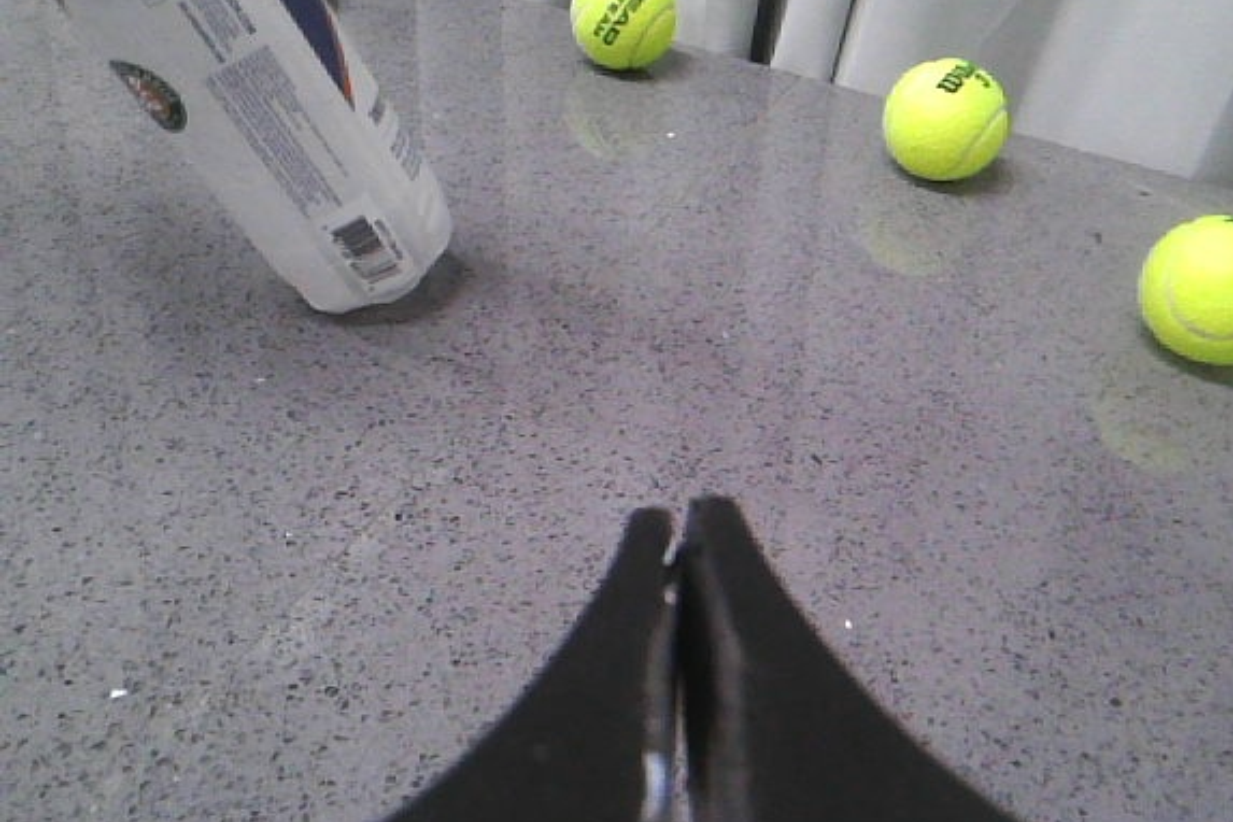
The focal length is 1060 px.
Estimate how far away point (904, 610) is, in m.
0.344
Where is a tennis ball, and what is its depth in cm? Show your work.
Position in the image: (1221, 285)
Edge pixels: (1223, 216), (1223, 364)
Span in pixels = 364 − 216 = 148 px
Actual span ≈ 6.4 cm
Depth = focal length × actual span / span in pixels = 1060 × 6.4 / 148 = 45.8 cm
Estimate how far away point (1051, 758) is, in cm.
30.6
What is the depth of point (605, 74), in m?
0.669
